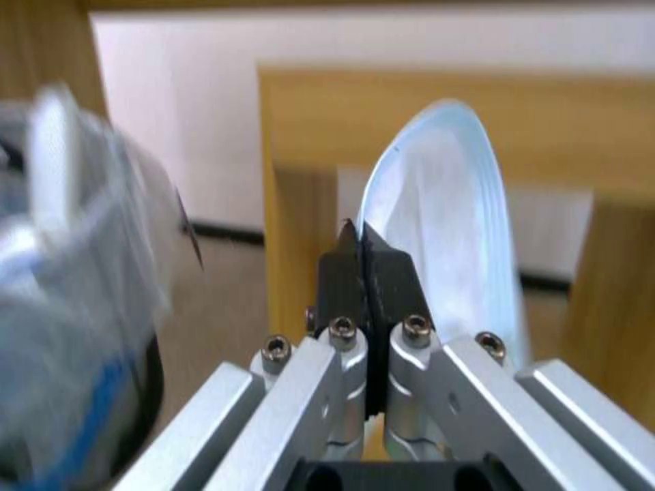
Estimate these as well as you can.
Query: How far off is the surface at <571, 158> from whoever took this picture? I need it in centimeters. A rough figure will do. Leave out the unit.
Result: 36
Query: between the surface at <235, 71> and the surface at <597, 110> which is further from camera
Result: surface at <235, 71>
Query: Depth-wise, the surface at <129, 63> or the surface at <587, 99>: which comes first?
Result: surface at <587, 99>
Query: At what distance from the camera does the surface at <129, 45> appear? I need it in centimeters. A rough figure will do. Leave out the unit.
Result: 117
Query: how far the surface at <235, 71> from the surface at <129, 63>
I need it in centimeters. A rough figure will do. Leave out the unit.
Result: 43
